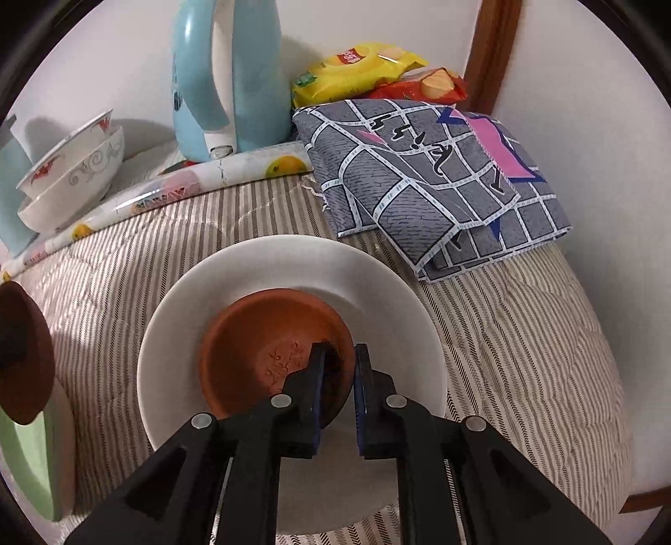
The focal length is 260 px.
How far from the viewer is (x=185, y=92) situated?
12.9cm

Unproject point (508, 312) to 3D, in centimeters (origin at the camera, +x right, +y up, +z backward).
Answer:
(13.4, -2.2, -17.5)

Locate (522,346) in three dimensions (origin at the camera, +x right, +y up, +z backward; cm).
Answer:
(13.9, -4.7, -15.9)

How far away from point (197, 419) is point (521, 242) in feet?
0.914

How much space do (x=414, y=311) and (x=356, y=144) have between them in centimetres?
12.4

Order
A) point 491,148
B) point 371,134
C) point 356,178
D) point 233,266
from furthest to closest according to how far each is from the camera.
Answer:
point 491,148 > point 371,134 > point 356,178 > point 233,266

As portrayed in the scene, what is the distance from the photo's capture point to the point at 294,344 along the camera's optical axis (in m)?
0.117

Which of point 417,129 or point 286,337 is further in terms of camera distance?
point 417,129

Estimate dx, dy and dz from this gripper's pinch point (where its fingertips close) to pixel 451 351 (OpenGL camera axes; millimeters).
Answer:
(72, -7, -26)

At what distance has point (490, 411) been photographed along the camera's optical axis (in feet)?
0.436

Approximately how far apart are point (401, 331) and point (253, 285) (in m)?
0.071

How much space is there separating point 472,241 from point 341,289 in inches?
5.60

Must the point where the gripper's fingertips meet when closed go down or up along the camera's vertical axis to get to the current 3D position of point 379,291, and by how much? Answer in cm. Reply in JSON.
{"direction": "up", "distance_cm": 3.4}

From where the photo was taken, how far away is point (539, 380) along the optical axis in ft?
0.472

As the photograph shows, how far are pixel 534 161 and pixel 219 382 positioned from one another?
514mm

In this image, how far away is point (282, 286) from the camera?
0.123 m

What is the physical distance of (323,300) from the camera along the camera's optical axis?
0.126 m

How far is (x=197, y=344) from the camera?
102mm

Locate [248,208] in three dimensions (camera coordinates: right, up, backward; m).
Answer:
(-0.081, 0.068, -0.211)

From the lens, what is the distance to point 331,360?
106 mm

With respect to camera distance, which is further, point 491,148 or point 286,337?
point 491,148

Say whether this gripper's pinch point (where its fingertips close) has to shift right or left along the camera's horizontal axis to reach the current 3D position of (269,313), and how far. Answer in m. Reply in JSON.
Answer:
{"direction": "left", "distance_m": 0.034}

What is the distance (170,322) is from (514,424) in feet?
0.684

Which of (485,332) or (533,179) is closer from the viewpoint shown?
(485,332)

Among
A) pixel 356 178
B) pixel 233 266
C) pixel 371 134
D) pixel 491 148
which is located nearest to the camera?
pixel 233 266

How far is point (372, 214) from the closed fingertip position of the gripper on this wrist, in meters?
0.088

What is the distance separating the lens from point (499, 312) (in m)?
0.175
